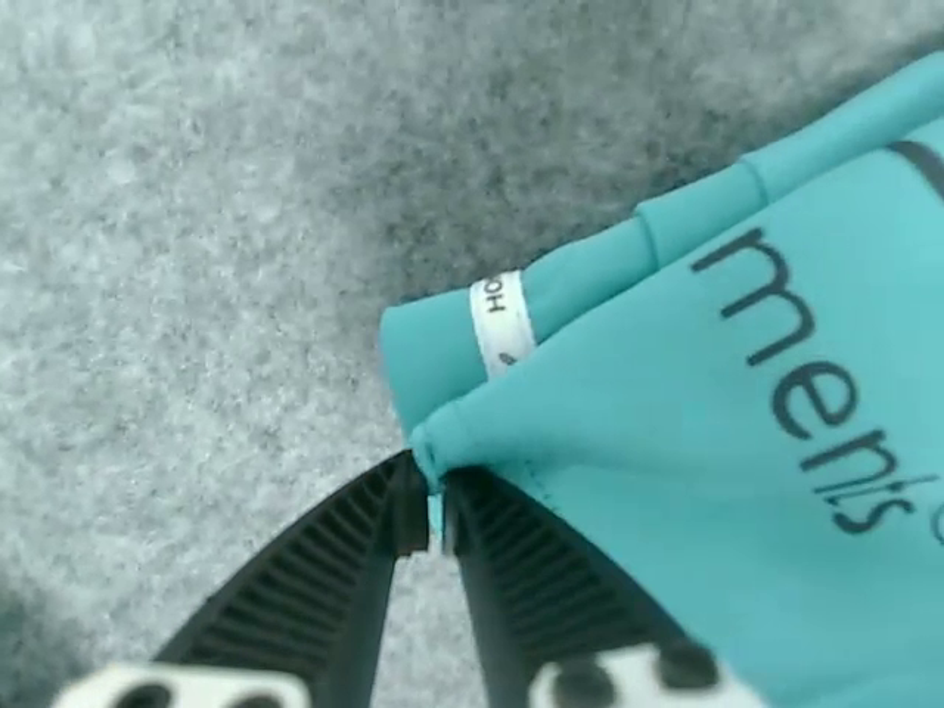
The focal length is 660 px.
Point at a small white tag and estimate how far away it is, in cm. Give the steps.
Position in the image: (500, 316)
Edges: (492, 277), (510, 362)
Span in the image = √((510 − 492)² + (362 − 277)²) = 87 px
True span ≈ 1.6 cm
Depth = focal length × true span / span in the image = 660 × 1.6 / 87 = 12.1 cm
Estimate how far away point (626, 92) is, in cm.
13.0
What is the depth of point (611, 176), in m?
0.13
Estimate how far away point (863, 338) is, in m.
0.10
